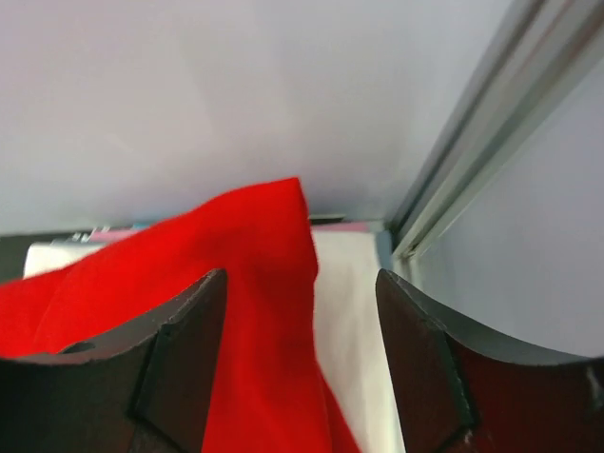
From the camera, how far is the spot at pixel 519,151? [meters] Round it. 0.20 m
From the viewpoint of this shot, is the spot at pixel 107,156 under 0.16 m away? no
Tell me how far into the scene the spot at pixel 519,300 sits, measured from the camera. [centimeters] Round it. 21 cm
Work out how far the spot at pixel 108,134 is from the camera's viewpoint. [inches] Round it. 9 in
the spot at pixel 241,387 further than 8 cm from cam yes
